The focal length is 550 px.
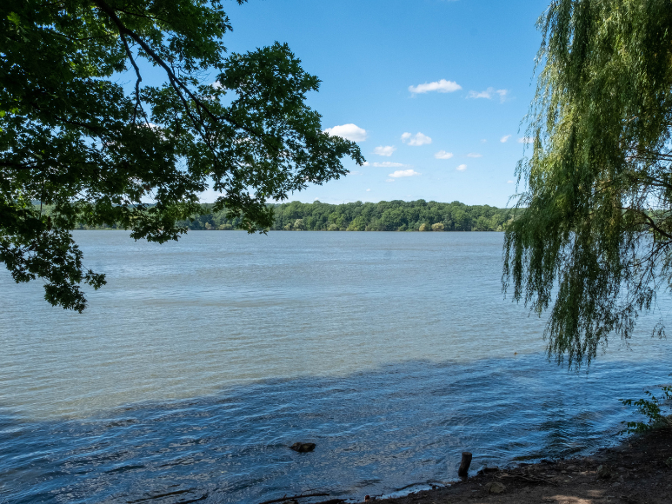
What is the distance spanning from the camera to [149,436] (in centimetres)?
1162

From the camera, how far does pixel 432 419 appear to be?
12.6 meters

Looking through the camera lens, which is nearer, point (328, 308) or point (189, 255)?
point (328, 308)

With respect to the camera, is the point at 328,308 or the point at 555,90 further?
the point at 328,308

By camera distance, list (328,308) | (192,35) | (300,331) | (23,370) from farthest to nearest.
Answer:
(328,308) > (300,331) > (23,370) > (192,35)

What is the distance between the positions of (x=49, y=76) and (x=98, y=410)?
9.51m

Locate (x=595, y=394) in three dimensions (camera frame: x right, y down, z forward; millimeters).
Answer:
(6779, 3709, 14237)

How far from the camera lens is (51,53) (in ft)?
22.2

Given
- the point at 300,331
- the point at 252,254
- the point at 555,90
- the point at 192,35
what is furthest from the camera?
the point at 252,254

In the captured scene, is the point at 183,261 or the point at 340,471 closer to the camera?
the point at 340,471

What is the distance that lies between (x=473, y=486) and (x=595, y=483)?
70.9 inches

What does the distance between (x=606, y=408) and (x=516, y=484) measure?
5819mm

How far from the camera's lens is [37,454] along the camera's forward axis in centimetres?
1071

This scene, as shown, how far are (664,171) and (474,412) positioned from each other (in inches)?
262

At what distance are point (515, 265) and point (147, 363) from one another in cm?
1211

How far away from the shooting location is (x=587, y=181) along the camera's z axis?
10512mm

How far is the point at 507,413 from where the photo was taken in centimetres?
1289

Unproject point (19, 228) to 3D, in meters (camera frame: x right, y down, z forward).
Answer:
(-4.58, -0.33, 7.90)

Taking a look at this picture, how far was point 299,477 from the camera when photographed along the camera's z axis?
9633 millimetres

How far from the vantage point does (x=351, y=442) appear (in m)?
11.2

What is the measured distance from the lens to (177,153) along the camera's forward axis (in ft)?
28.0

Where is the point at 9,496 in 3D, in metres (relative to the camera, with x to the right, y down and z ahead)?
(-5.44, 4.07, 9.08)

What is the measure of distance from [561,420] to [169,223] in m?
9.52
